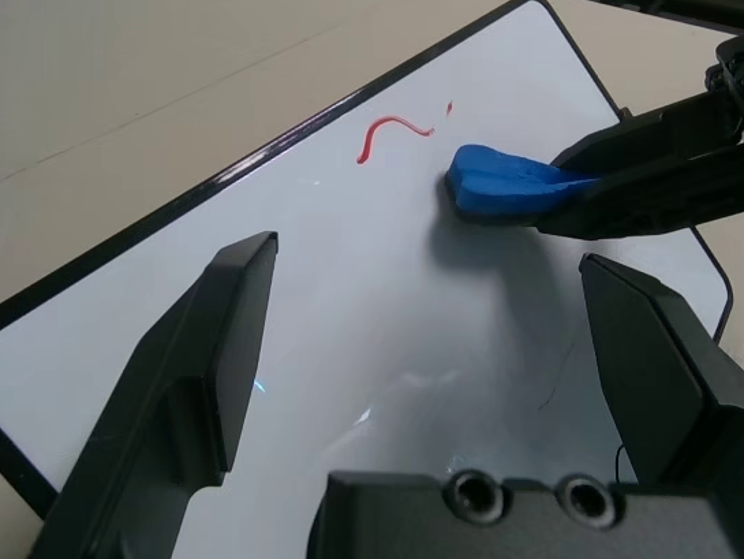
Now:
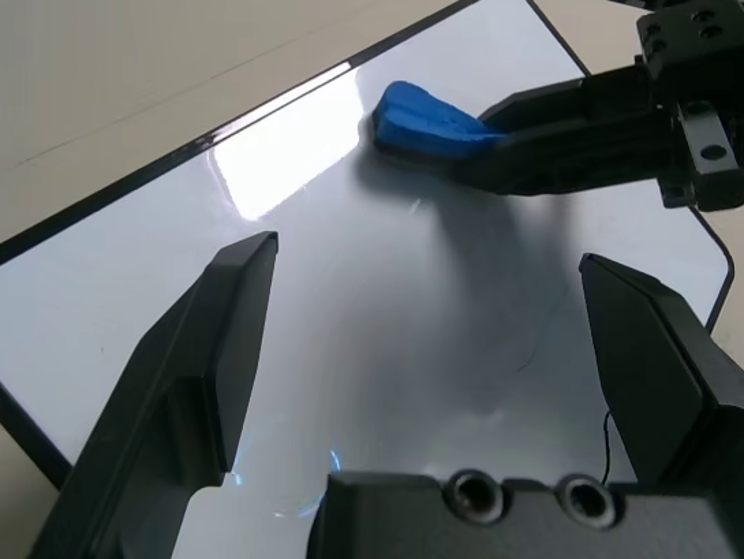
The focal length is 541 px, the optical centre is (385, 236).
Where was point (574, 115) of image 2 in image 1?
moved
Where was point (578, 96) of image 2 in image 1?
moved
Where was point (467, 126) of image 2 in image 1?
moved
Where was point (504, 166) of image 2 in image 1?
moved
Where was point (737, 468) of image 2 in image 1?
on the gripper
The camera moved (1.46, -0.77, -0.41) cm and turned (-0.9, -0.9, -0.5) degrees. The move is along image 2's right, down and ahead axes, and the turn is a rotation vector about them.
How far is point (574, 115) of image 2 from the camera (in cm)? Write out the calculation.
In image 1: it moved, so can't triangulate
Depth ≈ 21.0 cm
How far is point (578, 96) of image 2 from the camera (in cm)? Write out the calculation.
In image 1: it moved, so can't triangulate
Depth ≈ 20.6 cm
